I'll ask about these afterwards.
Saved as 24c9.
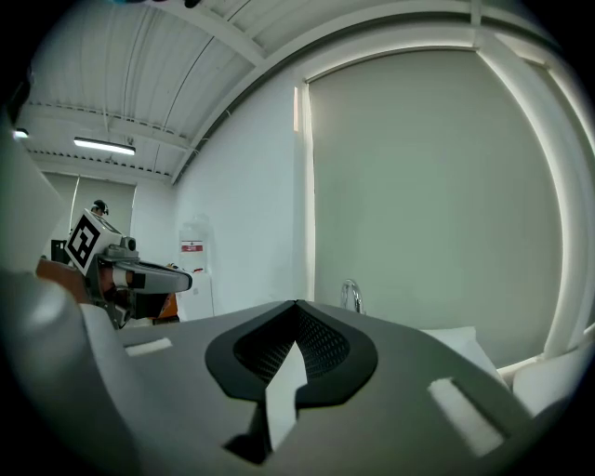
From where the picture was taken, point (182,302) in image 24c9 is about 96.2 centimeters away.
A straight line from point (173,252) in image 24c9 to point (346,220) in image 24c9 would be 350.9 centimeters long.
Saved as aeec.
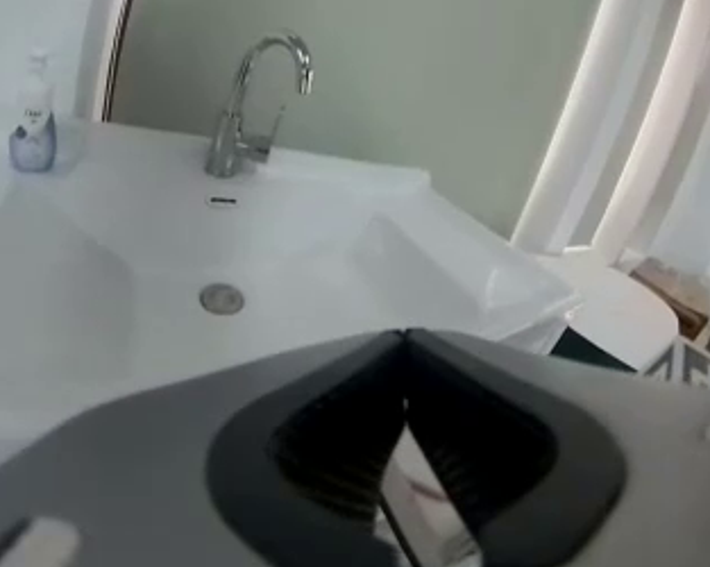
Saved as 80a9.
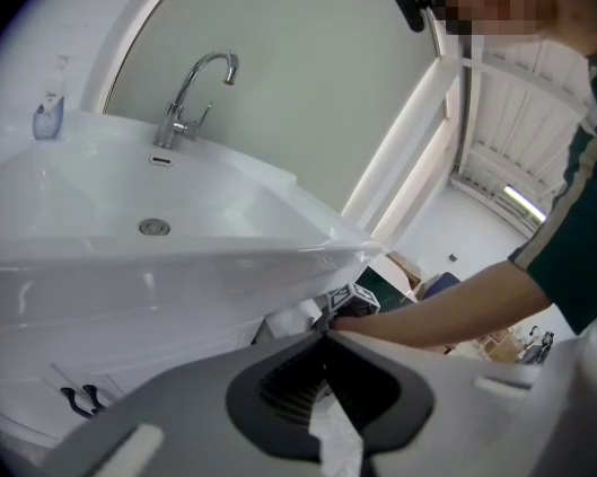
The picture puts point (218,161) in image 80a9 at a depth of 47.9 centimeters.
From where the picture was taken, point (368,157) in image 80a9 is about 120.9 centimeters away.
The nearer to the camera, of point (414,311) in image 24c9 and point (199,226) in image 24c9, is point (414,311) in image 24c9.
